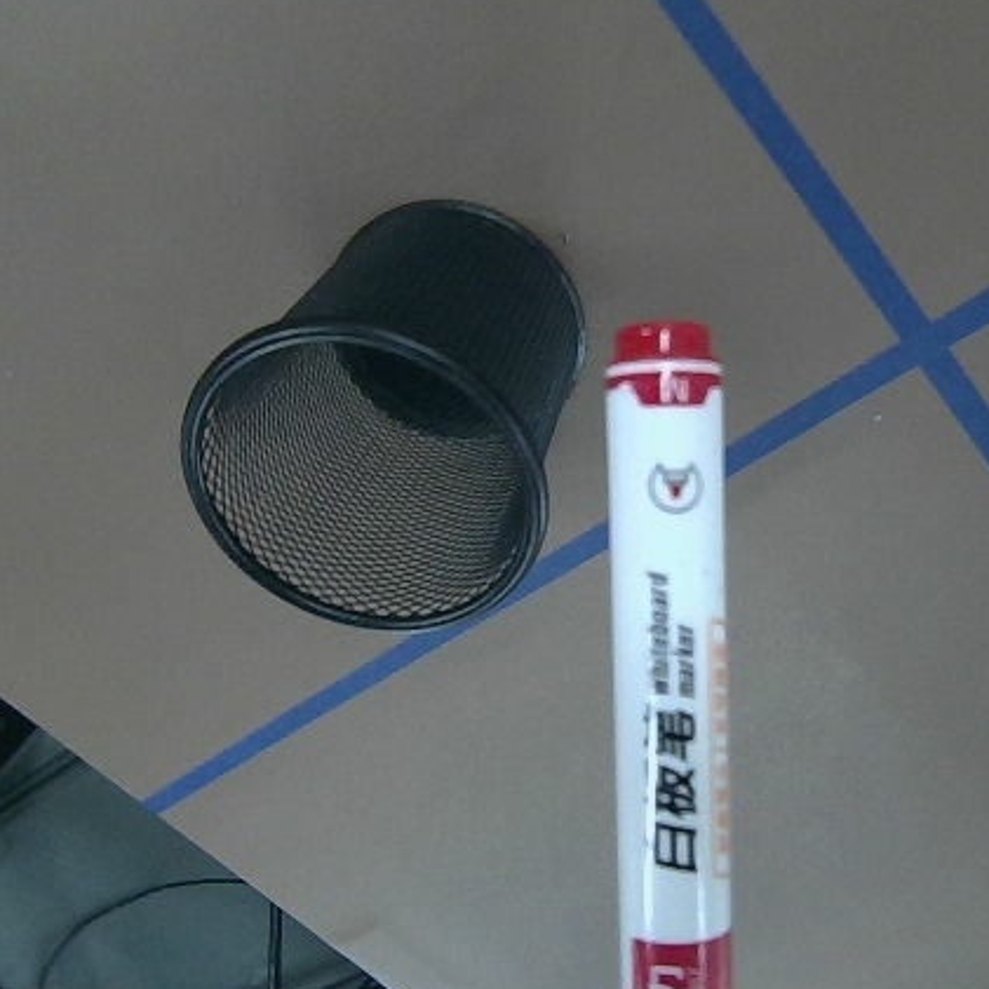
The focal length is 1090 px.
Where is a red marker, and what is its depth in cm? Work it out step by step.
Position in the image: (663, 402)
Edges: (617, 709), (727, 707)
Span in the image = √((727 − 617)² + (709 − 707)²) = 110 px
Physical span ≈ 1.3 cm
Depth = focal length × physical span ÷ span in the image = 1090 × 1.3 ÷ 110 = 12.9 cm
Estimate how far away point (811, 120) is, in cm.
30.0
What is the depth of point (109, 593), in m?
0.439
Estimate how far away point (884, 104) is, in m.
0.295
